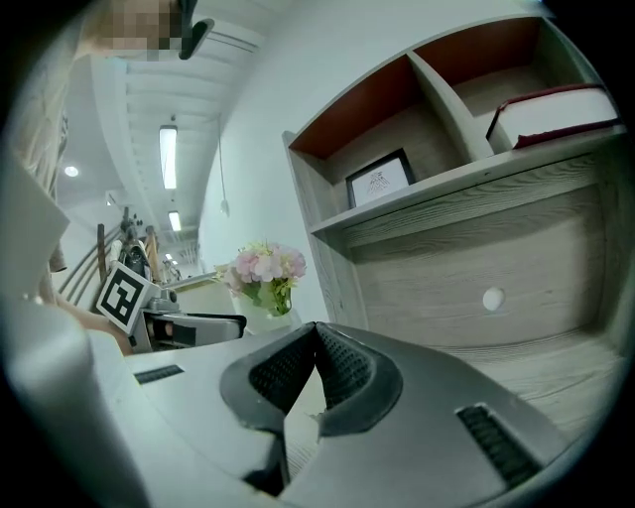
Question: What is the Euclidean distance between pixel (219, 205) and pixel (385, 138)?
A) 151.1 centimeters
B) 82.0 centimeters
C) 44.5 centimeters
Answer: A

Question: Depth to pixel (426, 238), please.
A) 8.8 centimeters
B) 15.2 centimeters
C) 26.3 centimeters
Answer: C

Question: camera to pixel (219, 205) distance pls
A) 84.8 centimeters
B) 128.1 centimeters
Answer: B

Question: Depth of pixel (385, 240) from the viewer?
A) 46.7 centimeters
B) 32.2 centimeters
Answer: B

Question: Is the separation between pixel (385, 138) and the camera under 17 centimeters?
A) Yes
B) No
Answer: B

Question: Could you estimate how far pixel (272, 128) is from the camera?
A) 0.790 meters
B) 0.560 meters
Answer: B

